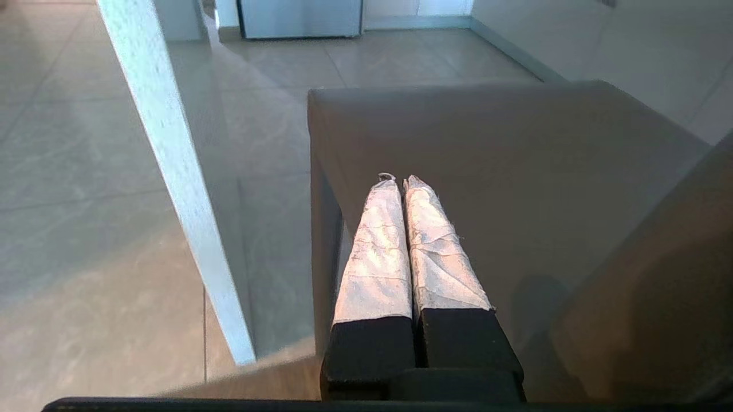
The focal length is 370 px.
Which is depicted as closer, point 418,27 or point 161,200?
point 161,200

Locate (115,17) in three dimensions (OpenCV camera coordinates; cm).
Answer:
(-20.5, -15.8, 29.6)

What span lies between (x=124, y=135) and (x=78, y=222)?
41.3cm

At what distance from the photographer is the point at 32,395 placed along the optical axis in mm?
669

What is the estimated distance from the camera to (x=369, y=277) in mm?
92

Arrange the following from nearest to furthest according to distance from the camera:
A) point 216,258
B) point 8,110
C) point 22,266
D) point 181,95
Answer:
point 181,95 < point 216,258 < point 22,266 < point 8,110

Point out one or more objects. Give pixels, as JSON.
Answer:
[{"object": "grey seat", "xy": [544, 171]}]

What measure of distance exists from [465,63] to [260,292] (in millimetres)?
1700

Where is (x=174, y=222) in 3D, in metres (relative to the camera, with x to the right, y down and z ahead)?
(-0.525, 0.031, 1.002)

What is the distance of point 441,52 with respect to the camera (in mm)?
2076

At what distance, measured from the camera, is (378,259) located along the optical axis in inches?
3.80

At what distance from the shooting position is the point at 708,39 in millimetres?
1127

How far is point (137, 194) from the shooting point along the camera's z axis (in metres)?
1.059

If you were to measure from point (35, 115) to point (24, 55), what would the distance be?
53.6 centimetres

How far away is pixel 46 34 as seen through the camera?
1.730 meters

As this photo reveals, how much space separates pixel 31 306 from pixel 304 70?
1351 millimetres

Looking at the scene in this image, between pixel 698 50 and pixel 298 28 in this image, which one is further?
pixel 298 28

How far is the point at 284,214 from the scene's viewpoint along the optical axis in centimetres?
105.4
